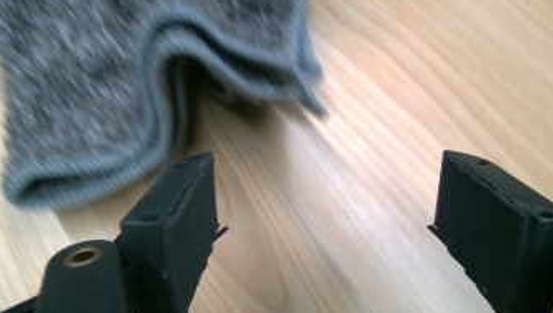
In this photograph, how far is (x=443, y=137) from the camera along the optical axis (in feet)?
0.54

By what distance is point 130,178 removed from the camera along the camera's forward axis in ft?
0.45

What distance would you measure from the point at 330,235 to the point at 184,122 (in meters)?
0.07

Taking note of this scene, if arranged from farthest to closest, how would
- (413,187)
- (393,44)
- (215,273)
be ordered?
(393,44) > (413,187) > (215,273)

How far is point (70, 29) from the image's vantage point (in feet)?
0.50

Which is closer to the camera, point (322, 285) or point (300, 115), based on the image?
point (322, 285)

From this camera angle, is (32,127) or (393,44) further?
(393,44)

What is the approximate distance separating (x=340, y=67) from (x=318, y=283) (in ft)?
0.34

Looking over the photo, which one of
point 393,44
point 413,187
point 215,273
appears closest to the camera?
point 215,273

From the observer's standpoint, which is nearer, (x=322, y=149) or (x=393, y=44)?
(x=322, y=149)

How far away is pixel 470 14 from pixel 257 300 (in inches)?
7.72

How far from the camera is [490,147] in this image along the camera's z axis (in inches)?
6.50

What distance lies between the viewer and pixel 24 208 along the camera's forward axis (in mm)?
134

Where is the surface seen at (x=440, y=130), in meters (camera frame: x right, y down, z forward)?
(0.078, -0.012, 0.166)

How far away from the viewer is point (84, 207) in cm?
13.7

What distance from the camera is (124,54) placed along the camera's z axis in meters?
0.15

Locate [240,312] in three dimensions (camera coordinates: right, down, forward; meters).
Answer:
(-0.012, 0.054, 0.126)

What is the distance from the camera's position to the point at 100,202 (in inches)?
5.43

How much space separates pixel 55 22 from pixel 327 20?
126mm

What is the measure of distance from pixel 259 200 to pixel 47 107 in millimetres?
90

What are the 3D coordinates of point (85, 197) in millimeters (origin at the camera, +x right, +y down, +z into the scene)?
(-68, 15, 134)

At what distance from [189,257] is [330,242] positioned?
0.244 ft

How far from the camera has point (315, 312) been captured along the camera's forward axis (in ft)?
0.42
